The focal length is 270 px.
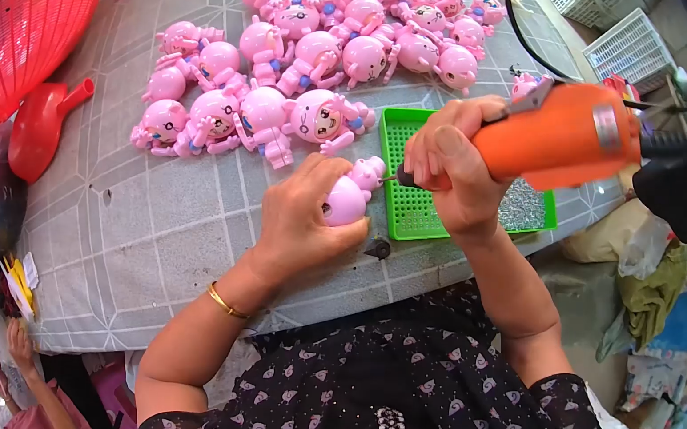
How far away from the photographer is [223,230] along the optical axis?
0.964 feet

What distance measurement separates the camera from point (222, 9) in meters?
0.310

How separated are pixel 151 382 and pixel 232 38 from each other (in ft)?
1.481

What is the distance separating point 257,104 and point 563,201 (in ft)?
1.510

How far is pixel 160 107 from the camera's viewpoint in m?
0.248

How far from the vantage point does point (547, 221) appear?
302 millimetres

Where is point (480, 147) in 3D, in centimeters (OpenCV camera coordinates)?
(7.7, -3.9, 13.7)

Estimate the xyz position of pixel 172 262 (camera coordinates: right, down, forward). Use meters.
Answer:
(-0.210, 0.057, 0.286)

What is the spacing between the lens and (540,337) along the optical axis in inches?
8.67

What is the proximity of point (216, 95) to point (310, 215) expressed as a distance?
17.3cm

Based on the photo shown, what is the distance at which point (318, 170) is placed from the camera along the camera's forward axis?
239mm

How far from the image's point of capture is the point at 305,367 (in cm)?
20.5

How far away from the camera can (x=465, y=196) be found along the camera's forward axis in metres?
0.143

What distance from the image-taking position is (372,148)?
0.313m

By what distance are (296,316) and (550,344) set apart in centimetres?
29.0

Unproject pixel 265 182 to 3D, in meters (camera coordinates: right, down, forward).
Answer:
(-0.089, -0.038, 0.303)

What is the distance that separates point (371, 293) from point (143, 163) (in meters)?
0.339
